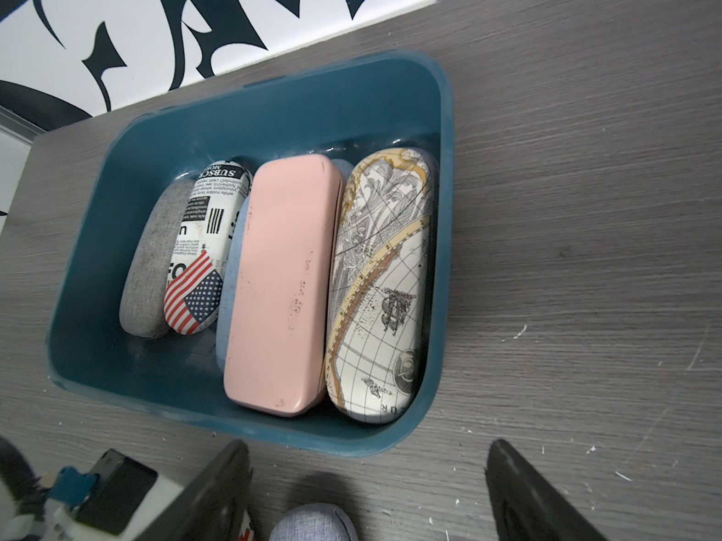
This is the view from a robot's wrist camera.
**On a crowded shelf, which would be easier to squeeze into a gap, the pink case near <274, 377> or the dark teal storage box near <369, 104>? Answer in JSON.**
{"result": "the pink case"}

**If the pink case near <274, 377> were set centered on the dark teal storage box near <369, 104>, would some of the dark teal storage box near <369, 104> still show around it when seen from above? Answer in JSON.**
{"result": "yes"}

